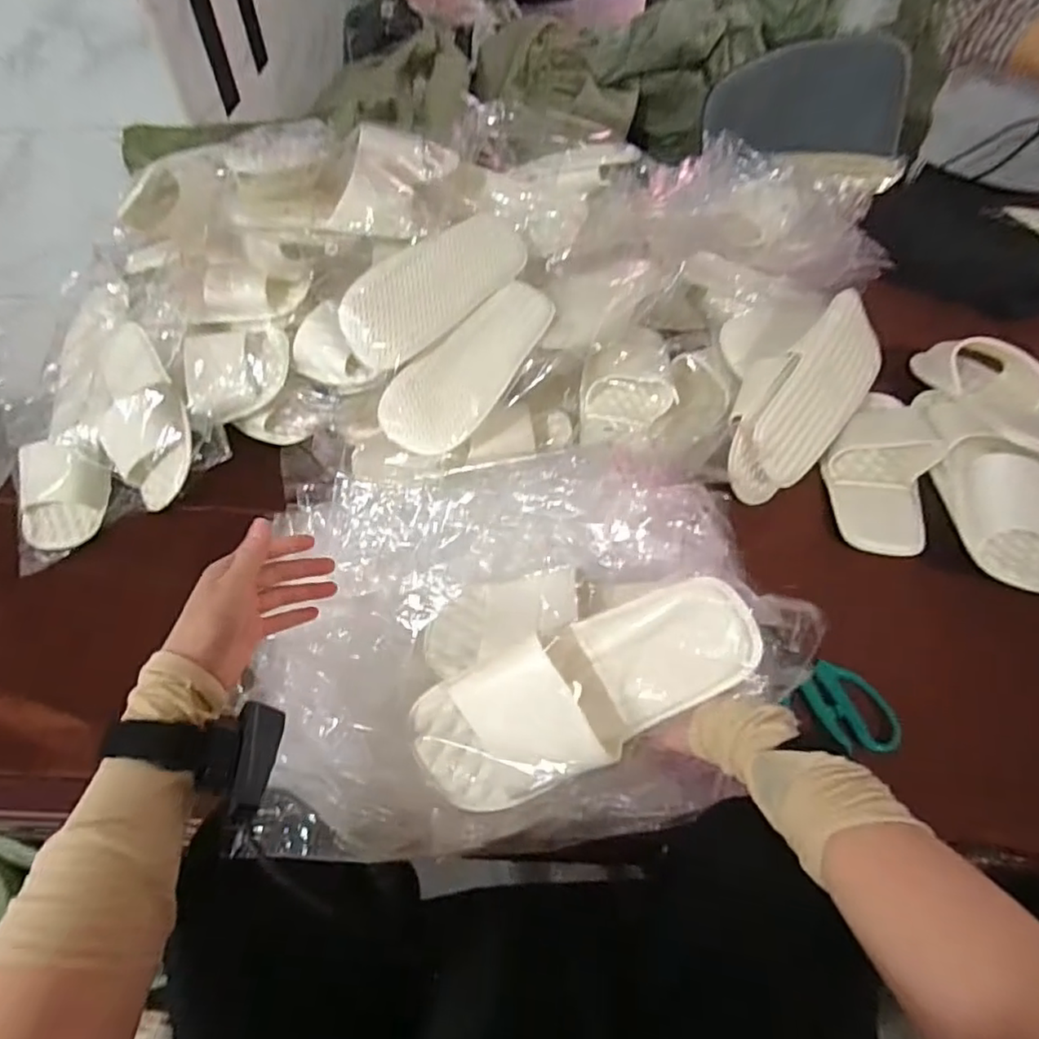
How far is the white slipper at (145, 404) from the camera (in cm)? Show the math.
Opposite edges: (105, 345), (179, 494)
Real span across the line of sight ≈ 19.2 cm
Apparent span = √((179 - 105)² + (494 - 345)²) = 166 px
Focal length ≈ 620 px
Distance from the camera = focal length × real span / apparent span = 620 × 19.2 / 166 = 71.7 cm
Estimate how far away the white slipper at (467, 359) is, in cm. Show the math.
Opposite edges: (395, 444), (545, 295)
Real span across the line of sight ≈ 23.3 cm
Apparent span = √((545 - 395)² + (444 - 295)²) = 211 px
Distance from the camera = focal length × real span / apparent span = 620 × 23.3 / 211 = 68.5 cm
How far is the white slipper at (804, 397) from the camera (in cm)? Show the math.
Opposite edges: (864, 307), (730, 487)
Real span across the line of sight ≈ 24.8 cm
Apparent span = √((864 - 730)² + (487 - 307)²) = 224 px
Distance from the camera = focal length × real span / apparent span = 620 × 24.8 / 224 = 68.6 cm
